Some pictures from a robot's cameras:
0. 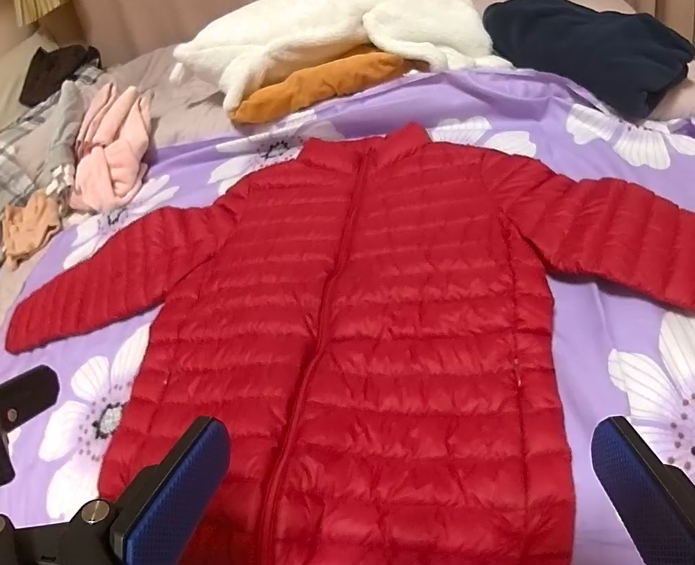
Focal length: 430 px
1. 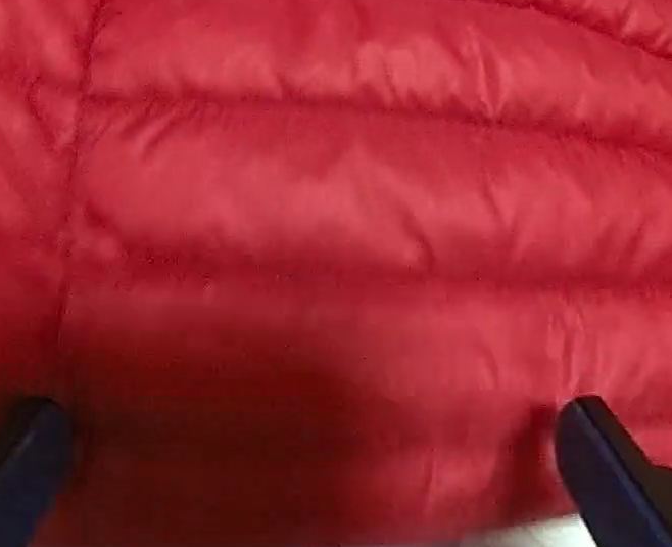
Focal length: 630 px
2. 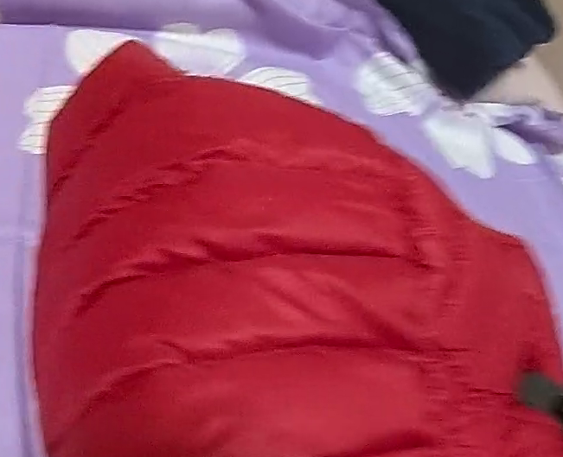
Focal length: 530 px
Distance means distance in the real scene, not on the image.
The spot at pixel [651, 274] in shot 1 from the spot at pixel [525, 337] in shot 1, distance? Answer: approx. 4.1cm
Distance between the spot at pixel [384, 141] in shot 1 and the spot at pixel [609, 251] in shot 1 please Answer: approx. 5.7cm
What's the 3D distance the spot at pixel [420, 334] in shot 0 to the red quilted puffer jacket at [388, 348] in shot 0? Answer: approx. 2.9cm
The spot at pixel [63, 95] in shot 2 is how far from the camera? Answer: approx. 36.4cm
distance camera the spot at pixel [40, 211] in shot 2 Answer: approx. 29.6cm
